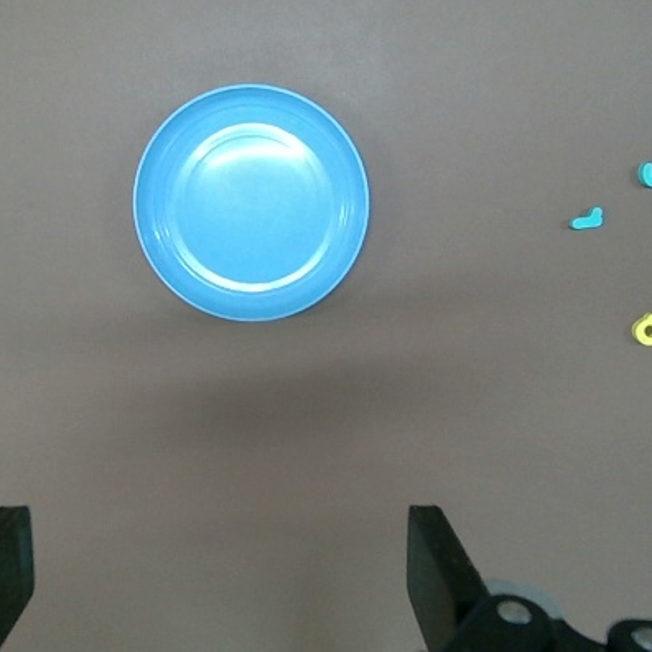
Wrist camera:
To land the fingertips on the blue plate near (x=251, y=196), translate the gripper 0 millimeters to the right, 98 millimeters up and 395 millimeters forward.
